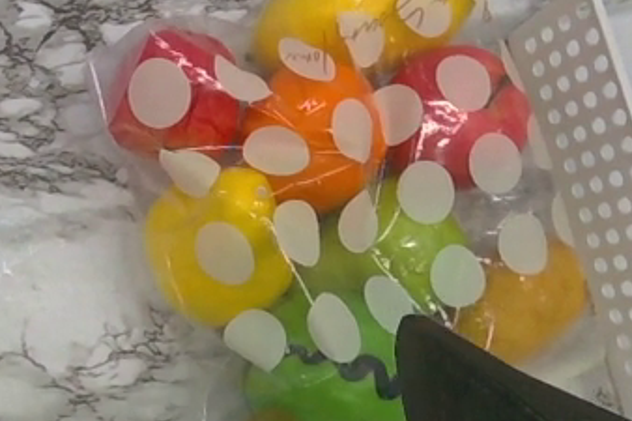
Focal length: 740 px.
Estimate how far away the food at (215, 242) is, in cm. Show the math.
True span ≈ 5.3 cm
Edge pixels: (199, 196), (239, 311)
Apparent span = √((239 − 199)² + (311 − 196)²) = 122 px
Depth = focal length × true span ÷ apparent span = 740 × 5.3 ÷ 122 = 32.1 cm
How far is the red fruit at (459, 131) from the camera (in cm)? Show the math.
True span ≈ 7.0 cm
Edge pixels: (457, 186), (464, 47)
Apparent span = √((464 − 457)² + (186 − 47)²) = 139 px
Depth = focal length × true span ÷ apparent span = 740 × 7.0 ÷ 139 = 37.3 cm
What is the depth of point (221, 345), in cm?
38.4
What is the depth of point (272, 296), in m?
0.314
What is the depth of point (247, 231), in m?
0.309
